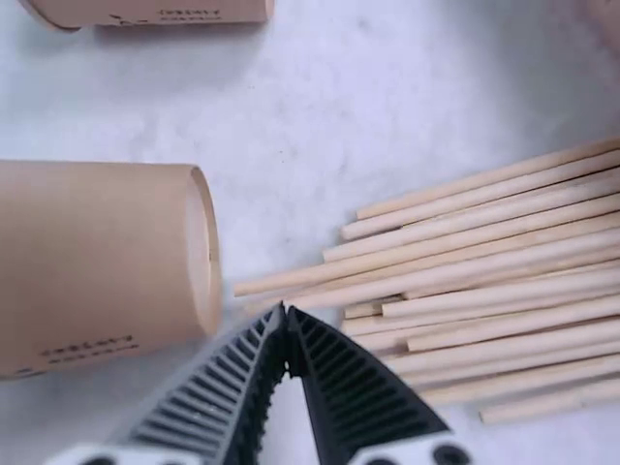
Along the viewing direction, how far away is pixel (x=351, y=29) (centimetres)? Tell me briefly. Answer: About 18.0 cm from the camera.
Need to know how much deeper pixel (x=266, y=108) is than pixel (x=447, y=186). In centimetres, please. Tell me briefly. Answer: 2.6 cm more distance.
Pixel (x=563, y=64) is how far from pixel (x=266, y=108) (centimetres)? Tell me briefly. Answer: About 11.3 cm apart.
